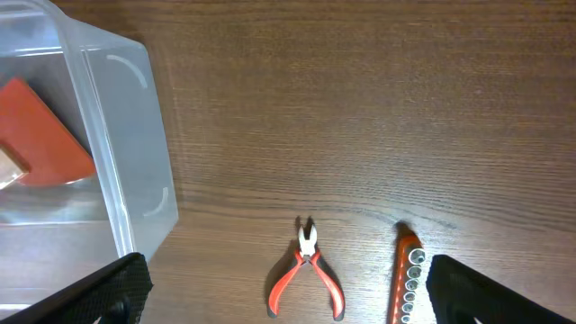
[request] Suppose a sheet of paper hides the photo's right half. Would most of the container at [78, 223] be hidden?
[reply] no
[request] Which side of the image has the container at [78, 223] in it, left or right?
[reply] left
